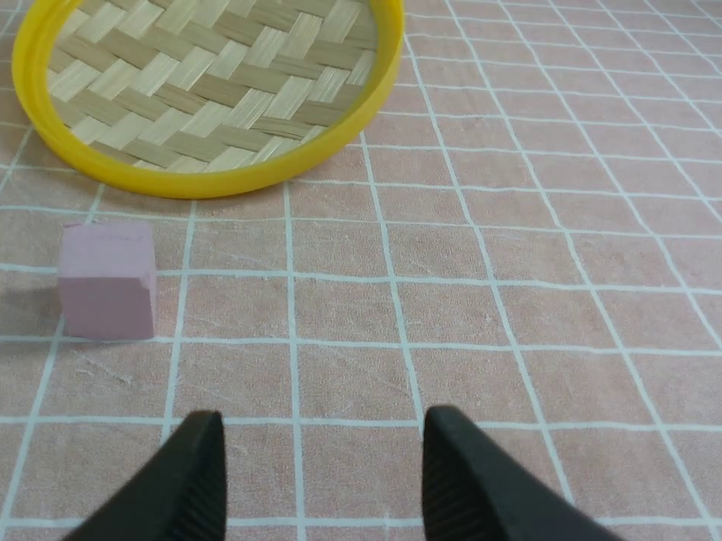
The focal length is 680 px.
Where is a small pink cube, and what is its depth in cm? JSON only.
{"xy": [108, 264], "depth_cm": 26.4}
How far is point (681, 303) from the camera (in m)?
0.320
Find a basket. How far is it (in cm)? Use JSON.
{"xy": [195, 96], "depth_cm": 40.2}
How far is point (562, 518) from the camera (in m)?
0.080
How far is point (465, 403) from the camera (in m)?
0.269
